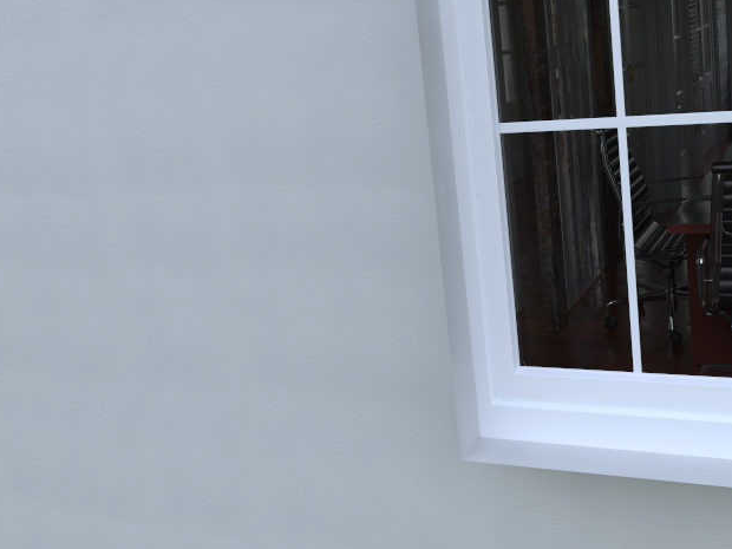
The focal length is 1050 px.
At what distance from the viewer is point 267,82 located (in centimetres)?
263

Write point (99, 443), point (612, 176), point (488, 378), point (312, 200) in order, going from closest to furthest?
point (488, 378)
point (312, 200)
point (99, 443)
point (612, 176)

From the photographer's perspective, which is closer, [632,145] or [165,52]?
[165,52]

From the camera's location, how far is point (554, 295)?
17.2 feet

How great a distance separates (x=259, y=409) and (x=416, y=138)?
0.92 meters

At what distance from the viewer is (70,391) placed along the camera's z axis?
3.22 m

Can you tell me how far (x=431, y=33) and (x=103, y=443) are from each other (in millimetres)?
1724

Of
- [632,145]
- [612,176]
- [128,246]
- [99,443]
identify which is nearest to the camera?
[128,246]

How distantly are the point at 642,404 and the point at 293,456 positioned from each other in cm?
103

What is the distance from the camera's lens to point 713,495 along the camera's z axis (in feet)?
7.91

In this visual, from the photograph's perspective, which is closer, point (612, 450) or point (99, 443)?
point (612, 450)

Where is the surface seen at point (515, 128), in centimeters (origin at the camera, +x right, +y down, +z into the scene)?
(33, -32, 227)

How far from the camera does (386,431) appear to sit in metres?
2.75

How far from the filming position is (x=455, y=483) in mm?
2707

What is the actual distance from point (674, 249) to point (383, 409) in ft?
8.48

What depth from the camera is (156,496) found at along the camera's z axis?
3181mm

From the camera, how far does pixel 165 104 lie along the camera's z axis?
2785 mm

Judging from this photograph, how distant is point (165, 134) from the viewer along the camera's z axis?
2.81 meters

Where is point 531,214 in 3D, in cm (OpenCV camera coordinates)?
(129, -47, 808)

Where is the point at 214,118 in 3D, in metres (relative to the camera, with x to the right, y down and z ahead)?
(-0.40, -0.41, 2.73)

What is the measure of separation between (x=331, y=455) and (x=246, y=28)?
1151mm

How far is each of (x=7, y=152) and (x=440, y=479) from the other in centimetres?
157

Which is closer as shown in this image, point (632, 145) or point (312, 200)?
point (312, 200)
